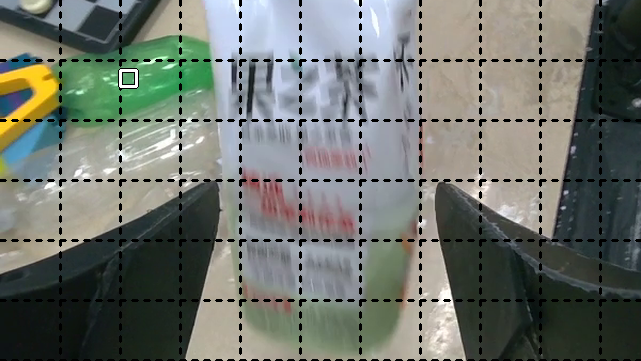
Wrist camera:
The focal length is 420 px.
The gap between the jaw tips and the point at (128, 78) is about 26.7 cm.
